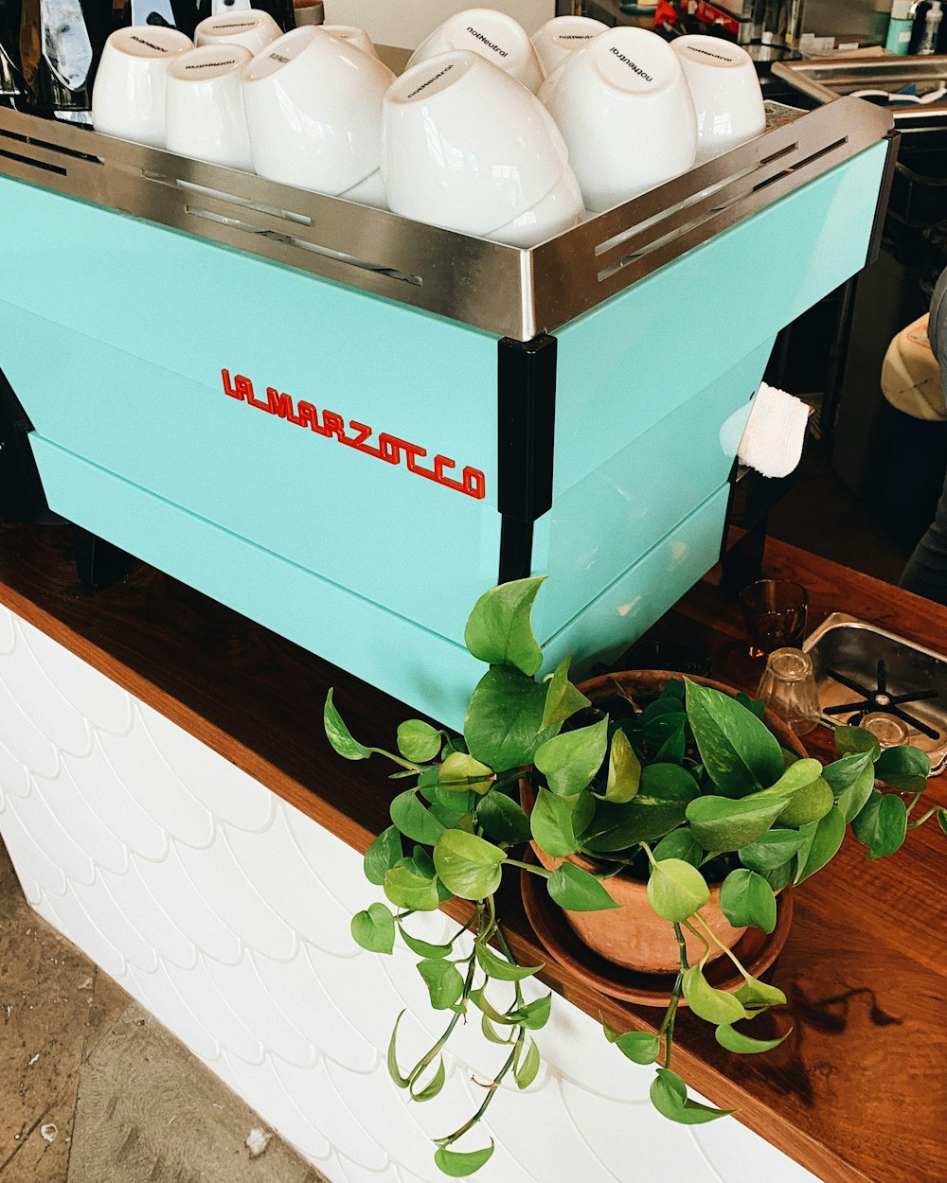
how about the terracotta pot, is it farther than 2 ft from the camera Yes.
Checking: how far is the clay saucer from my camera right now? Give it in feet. Close to 3.6 ft.
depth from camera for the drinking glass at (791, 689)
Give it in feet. Roughly 4.2 ft.
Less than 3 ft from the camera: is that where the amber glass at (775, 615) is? No.
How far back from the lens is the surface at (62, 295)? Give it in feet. 4.1 ft from the camera.
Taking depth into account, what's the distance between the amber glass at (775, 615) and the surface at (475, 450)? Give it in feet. About 1.4 ft.
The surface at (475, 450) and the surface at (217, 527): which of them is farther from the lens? The surface at (217, 527), it's more distant.
